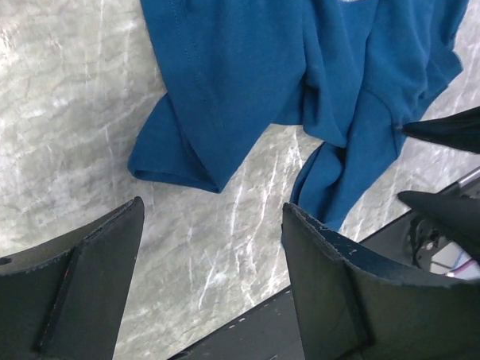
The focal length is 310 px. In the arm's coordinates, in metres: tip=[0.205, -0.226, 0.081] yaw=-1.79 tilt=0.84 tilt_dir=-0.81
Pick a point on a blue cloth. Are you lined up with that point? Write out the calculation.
Blue cloth: pixel (346, 61)
Where the gripper would land if it went straight down: (162, 179)
Error right in the image ≈ 0.140 m
Error up in the image ≈ 0.081 m
Image right, in the arm's axes = (cos(yaw), sin(yaw)) = (cos(-1.79), sin(-1.79)) = (-0.217, -0.976)
Image up, in the arm's axes = (-sin(yaw), cos(yaw)) = (0.976, -0.217)
Move = error right × image right + error up × image up = 0.140 × (-0.217, -0.976) + 0.081 × (0.976, -0.217) = (0.049, -0.154) m
Goal = tip + move = (0.205, -0.226) + (0.049, -0.154) = (0.254, -0.380) m
Length of the move = √(0.049² + (-0.154)²) = 0.162 m
Lined up (within 0.02 m)? 0.162 ≥ 0.02, so no
